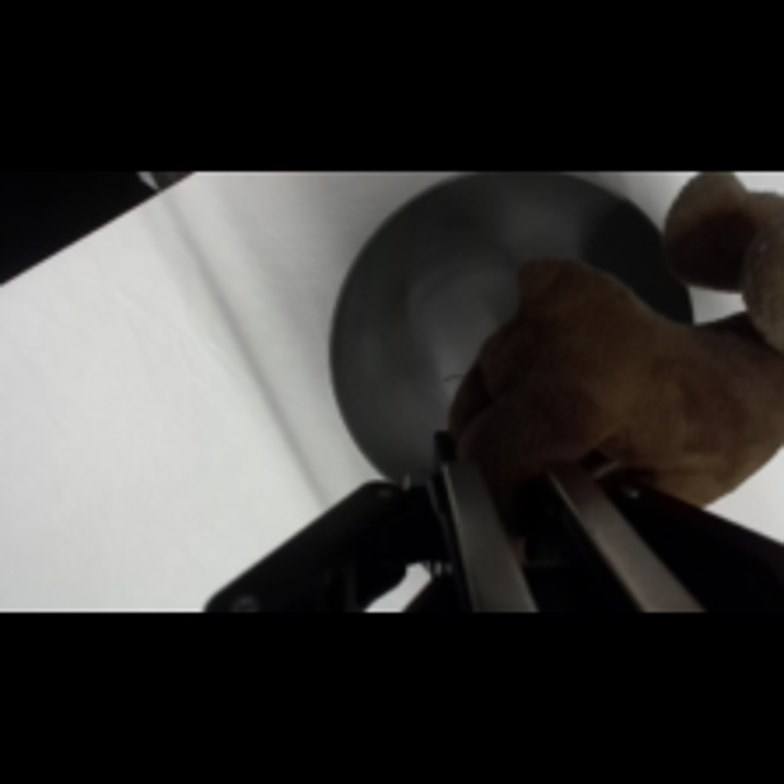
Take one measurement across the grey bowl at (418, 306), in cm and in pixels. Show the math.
True size ≈ 16.5 cm
Opposite edges: (332, 386), (639, 210)
Size in pixels = √((639 − 332)² + (386 − 210)²) = 354 px
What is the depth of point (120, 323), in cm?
27.3
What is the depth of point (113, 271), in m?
0.266
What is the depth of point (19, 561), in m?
0.313
